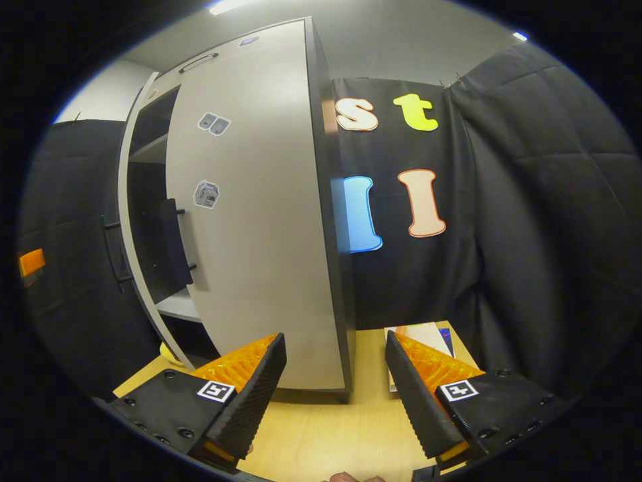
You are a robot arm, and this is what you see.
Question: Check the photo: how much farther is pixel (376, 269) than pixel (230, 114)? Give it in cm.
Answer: 55.6 centimetres.

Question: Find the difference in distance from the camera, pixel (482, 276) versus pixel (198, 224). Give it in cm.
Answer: 41.6 centimetres.

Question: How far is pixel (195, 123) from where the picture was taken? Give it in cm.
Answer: 23.9 centimetres.

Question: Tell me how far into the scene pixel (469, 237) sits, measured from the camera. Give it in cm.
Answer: 75.4 centimetres.

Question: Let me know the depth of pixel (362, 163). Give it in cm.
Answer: 77.7 centimetres.

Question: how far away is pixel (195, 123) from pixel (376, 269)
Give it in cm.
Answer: 77.0 centimetres.

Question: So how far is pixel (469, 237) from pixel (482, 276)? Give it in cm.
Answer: 20.0 centimetres.

